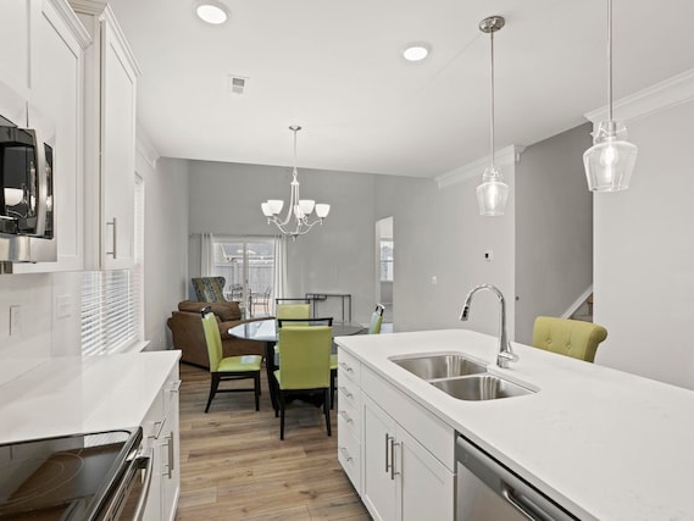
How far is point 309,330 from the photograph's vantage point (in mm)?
3034

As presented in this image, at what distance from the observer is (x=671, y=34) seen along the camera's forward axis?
2.08 metres

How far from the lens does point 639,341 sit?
2901mm

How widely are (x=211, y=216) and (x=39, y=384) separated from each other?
20.7 feet

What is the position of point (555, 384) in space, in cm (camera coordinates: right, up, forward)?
(83, -50, 156)

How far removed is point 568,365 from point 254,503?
189cm

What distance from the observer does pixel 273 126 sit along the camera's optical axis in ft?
11.0

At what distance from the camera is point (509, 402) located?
1.39 metres

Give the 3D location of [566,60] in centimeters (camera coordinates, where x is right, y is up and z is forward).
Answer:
(130, 119, 231)

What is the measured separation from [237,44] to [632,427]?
2.40 m

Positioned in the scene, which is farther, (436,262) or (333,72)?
(436,262)

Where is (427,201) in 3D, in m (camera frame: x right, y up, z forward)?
(1.23, 0.89, 5.96)

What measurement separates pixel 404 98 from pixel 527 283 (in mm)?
2516

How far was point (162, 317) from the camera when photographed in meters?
5.21

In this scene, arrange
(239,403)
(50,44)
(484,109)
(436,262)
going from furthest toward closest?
(436,262) > (239,403) > (484,109) > (50,44)

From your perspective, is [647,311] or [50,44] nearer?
[50,44]

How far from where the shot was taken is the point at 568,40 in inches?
83.1

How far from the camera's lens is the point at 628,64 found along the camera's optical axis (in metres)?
2.40

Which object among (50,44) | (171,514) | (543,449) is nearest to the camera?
(543,449)

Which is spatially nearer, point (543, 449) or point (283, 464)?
point (543, 449)

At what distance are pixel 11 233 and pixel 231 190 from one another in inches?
276

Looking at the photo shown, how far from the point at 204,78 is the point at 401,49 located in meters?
1.26

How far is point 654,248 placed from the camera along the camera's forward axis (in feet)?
9.20
